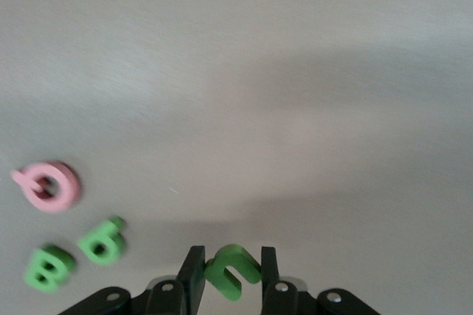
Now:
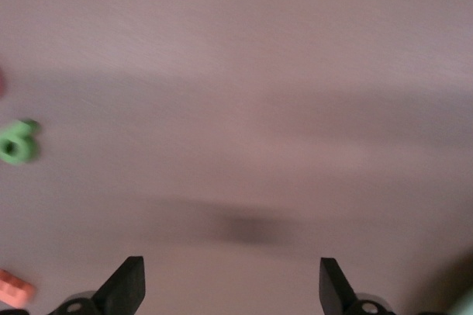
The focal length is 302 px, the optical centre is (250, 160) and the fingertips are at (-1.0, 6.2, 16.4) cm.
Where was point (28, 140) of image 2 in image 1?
[117, 237]
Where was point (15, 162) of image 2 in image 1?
[106, 261]
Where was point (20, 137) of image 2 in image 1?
[109, 237]
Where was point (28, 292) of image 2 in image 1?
out of view
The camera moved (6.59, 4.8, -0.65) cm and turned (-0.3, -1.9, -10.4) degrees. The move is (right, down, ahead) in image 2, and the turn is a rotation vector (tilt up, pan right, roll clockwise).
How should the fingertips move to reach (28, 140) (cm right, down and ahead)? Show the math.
In image 1: (117, 237)
Lens distortion: small
With the camera's turn undone = (117, 237) rotated by (0.3, 1.9, 10.4) degrees = (118, 210)
Shift in x = 118 − 28 = 90 px
Pixels from centre = 118 − 250 = -132 px
Depth = (focal length × move right − pixels from centre × move ahead) / shift = (302 × 6.59 − (-132) × (-0.65)) / 90 = (1990.18 − 85.8) / 90 = 1904.38 / 90 = 21.2 cm
Right of the camera ≈ -15.8 cm
Down from the camera ≈ -1.4 cm
From the fingertips = (right, down, depth) − fingertips = (-15.8, -1.4, 21.2) − (-1.0, 6.2, 16.4) = (-14.8, -7.6, 4.8) cm
Would closing now pinch that exact spot? no
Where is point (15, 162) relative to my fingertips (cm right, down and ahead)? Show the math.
In image 1: (106, 261)
Lens distortion: small
With the camera's turn undone = (106, 261) rotated by (0.3, 1.9, 10.4) degrees = (103, 231)
Shift in x = 103 − 15 = 88 px
Pixels from centre = 103 − 250 = -147 px
Depth = (focal length × move right − pixels from centre × move ahead) / shift = (302 × 6.59 − (-147) × (-0.65)) / 88 = (1990.18 − 95.55) / 88 = 1894.63 / 88 = 21.5 cm
Right of the camera ≈ -16.9 cm
Down from the camera ≈ 0.1 cm
From the fingertips = (right, down, depth) − fingertips = (-16.9, 0.1, 21.5) − (-1.0, 6.2, 16.4) = (-15.9, -6.1, 5.1) cm
Would closing now pinch that exact spot? no
